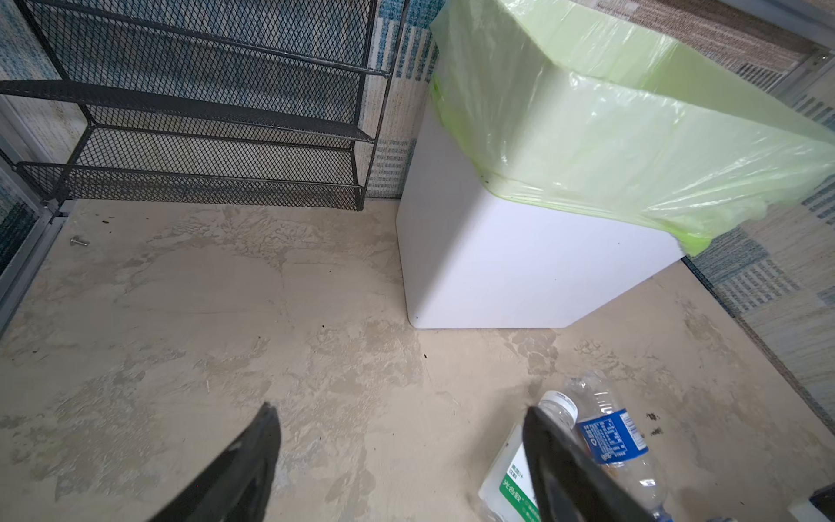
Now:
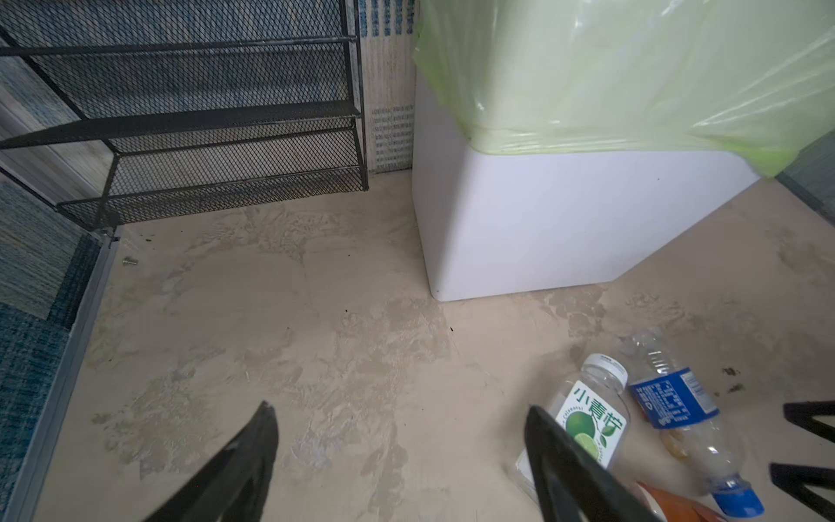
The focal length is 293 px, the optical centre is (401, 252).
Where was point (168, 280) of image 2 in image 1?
[124, 269]
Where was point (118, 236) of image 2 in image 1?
[65, 212]
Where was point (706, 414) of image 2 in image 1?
[639, 450]
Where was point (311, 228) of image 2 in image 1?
[293, 238]
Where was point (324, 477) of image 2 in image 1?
[285, 503]
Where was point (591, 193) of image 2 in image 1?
[568, 246]
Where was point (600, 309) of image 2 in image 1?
[554, 351]
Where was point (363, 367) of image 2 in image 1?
[336, 386]
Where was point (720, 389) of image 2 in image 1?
[645, 431]
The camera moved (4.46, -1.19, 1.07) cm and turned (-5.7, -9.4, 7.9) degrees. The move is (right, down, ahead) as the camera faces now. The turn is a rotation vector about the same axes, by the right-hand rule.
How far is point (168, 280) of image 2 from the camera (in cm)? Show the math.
In image 1: (124, 269)
Lens distortion: small
Without the rotation = (124, 269) rotated by (5.7, 9.4, -7.9) degrees = (207, 270)
Parallax in x = 207 - 168 = 39 px
Pixels from centre = 207 - 401 = -194 px
Depth = (focal length × move right - pixels from centre × move ahead) / parallax = (293 × 4.46 - (-194) × 1.07) / 39 = (1306.78 - (-207.58)) / 39 = 1514.36 / 39 = 38.8 cm
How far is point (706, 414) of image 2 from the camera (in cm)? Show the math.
In image 1: (639, 450)
Lens distortion: small, but non-square pixels can throw off triangulation
Estimated depth ≈ 27.3 cm
